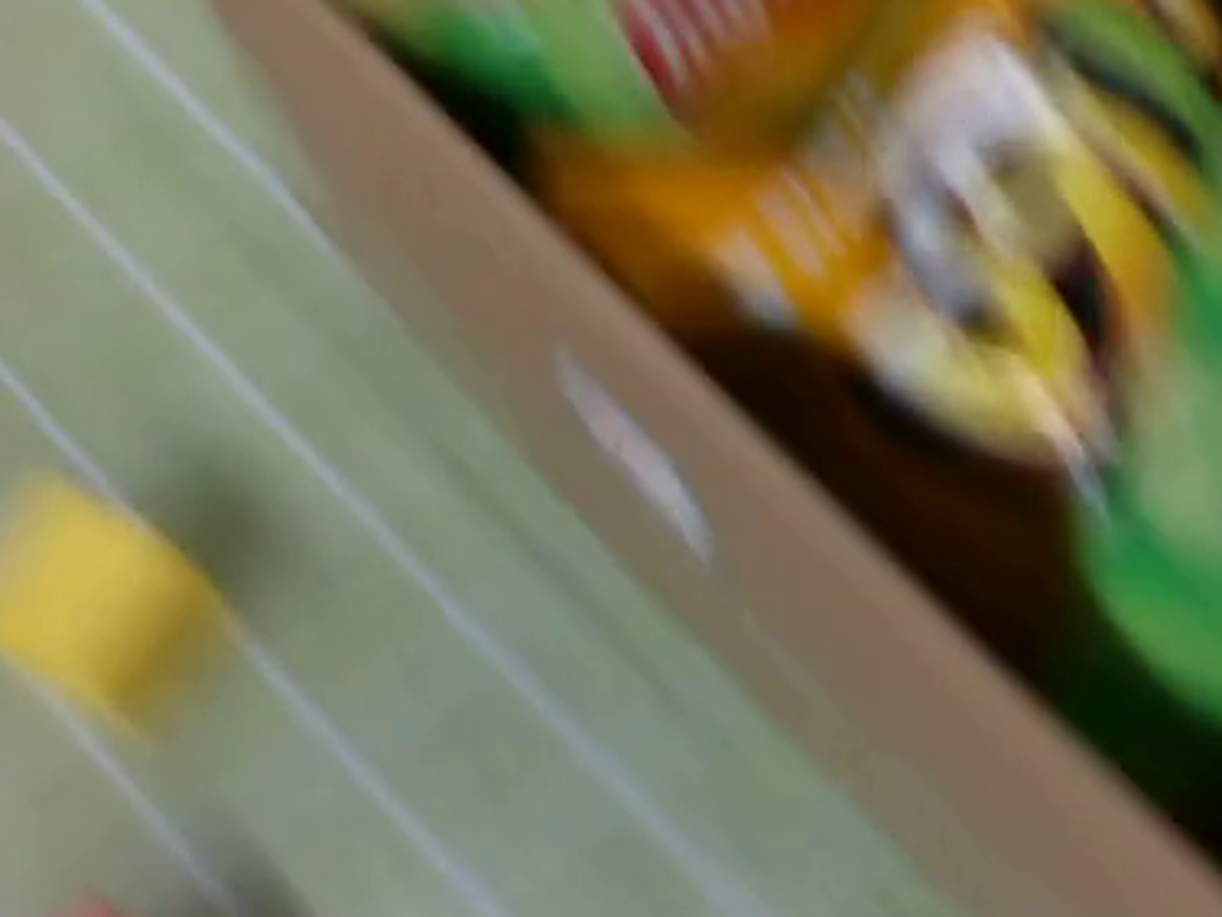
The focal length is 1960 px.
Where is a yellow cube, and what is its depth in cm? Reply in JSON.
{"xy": [82, 596], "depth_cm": 41.2}
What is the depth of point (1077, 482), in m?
0.324
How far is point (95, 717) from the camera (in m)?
0.440
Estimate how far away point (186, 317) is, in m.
0.478
